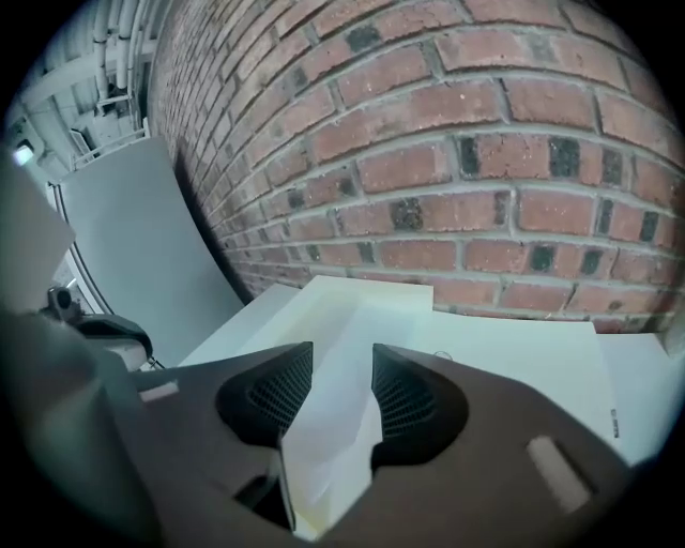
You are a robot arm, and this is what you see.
1. From where the camera stands, is the white sheet at (339,322) or pixel (241,207) closer?
the white sheet at (339,322)
2. Which is closer to where the photo was taken from, pixel (405,360) or pixel (352,382)?
pixel (405,360)
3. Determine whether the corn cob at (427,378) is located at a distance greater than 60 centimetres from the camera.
no corn cob in view
